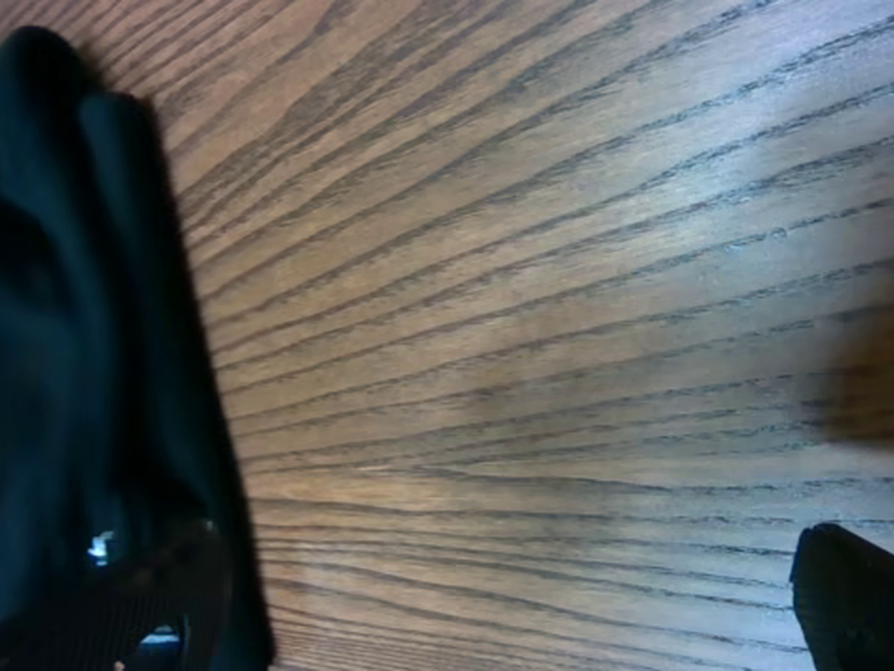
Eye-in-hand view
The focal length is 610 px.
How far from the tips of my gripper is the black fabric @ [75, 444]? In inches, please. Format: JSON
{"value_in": 7.4}

